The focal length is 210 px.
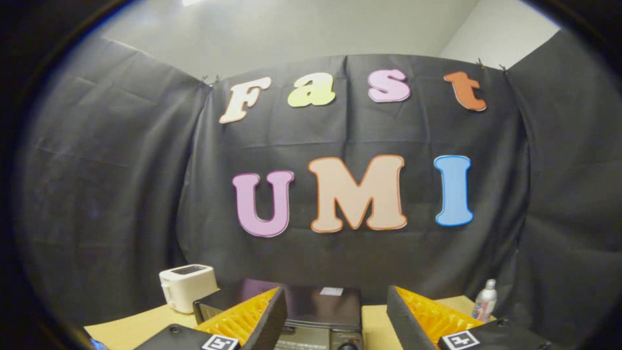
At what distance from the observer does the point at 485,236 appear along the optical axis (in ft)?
1.936

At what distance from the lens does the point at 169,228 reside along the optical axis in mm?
857

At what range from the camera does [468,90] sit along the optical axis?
76.1 cm

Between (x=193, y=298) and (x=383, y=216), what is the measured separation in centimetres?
77.4

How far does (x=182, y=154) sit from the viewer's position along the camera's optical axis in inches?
40.08

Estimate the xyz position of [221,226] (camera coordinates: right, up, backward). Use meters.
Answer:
(-0.424, -0.257, -0.909)

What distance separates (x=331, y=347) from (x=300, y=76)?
48.35 inches

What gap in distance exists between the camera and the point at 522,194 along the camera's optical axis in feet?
1.880

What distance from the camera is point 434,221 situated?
0.676 m

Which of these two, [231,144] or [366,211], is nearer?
[366,211]

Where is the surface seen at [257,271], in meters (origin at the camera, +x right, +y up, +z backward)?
(-0.246, -0.465, -0.816)

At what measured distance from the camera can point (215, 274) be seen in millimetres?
868

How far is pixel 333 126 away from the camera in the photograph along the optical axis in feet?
2.884

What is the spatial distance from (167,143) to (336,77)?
3.100ft

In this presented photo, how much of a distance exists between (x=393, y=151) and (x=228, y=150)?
76.0 cm

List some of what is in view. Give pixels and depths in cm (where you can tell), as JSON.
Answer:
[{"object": "small clear bottle", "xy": [484, 300]}, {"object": "white pop-up toaster", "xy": [187, 285], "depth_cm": 53.0}, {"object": "oven", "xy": [309, 334], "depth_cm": 25.8}]

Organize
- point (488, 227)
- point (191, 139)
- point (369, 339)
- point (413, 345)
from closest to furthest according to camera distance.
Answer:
1. point (413, 345)
2. point (369, 339)
3. point (488, 227)
4. point (191, 139)

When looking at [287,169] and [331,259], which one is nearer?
[331,259]
